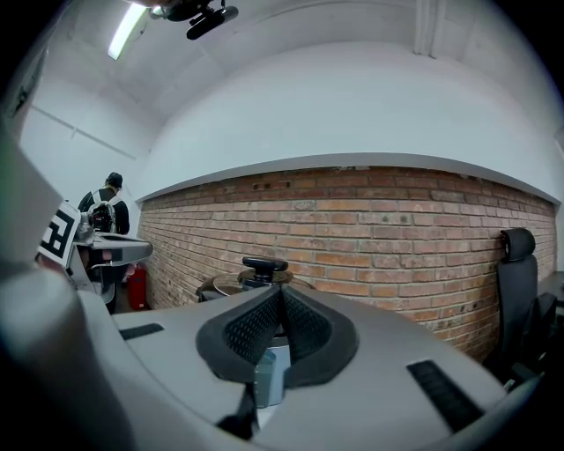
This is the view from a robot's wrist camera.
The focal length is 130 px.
If you measured straight from pixel (225,203) to pixel (258,278) with a ruler, what would you get?
A: 148.1 centimeters
B: 67.8 centimeters
C: 706.4 centimeters
D: 323.5 centimeters
Answer: B
Taking depth into account, what's the distance between pixel (194,114) and pixel (384,235)?
A: 53.1 centimeters
B: 127.0 centimeters
C: 196.3 centimeters
D: 82.1 centimeters
Answer: C
pixel (225,203) further than 60 centimeters from cam
A: No
B: Yes
Answer: B
What's the distance to pixel (384,235) from the camera position?
A: 14.1 centimeters
B: 25.5 centimeters
C: 46.1 centimeters
Answer: C
How far does the camera sit from pixel (194,114)?
A: 107.8 centimeters
B: 27.6 centimeters
C: 213.1 centimeters
D: 54.5 centimeters
Answer: A
